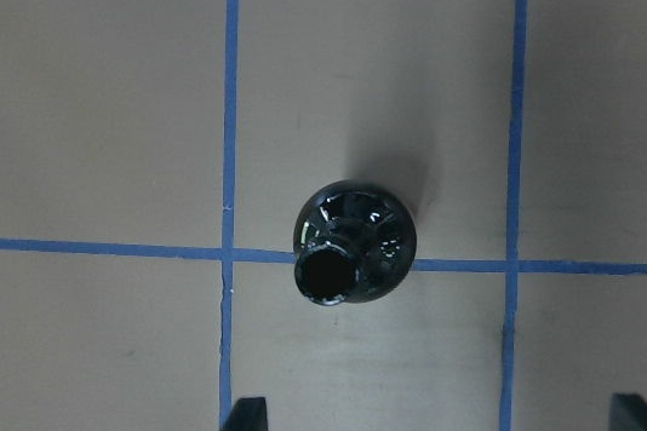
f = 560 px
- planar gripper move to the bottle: Left: 3.4 centimeters, then up: 3.6 centimeters
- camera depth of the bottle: 30.9 centimeters
